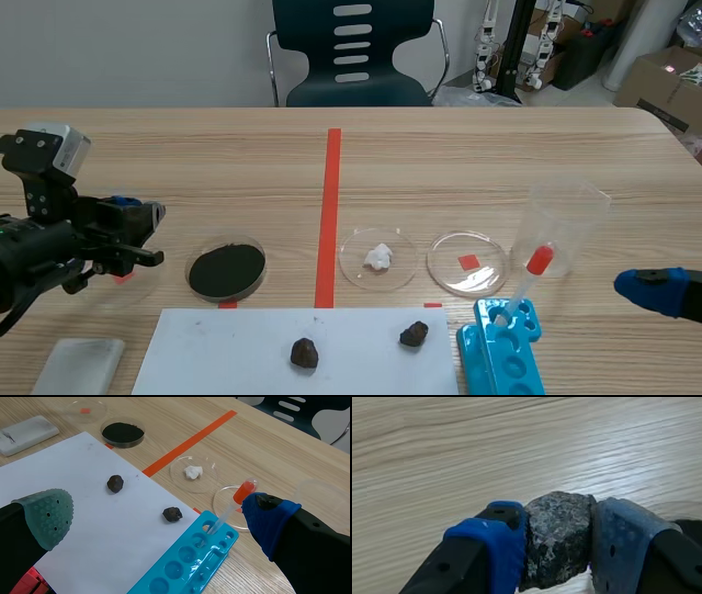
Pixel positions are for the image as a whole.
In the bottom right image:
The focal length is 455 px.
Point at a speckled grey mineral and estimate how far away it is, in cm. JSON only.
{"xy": [557, 539], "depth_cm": 13.0}
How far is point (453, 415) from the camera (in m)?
0.23
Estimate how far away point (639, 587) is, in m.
0.12
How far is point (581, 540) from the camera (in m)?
0.13
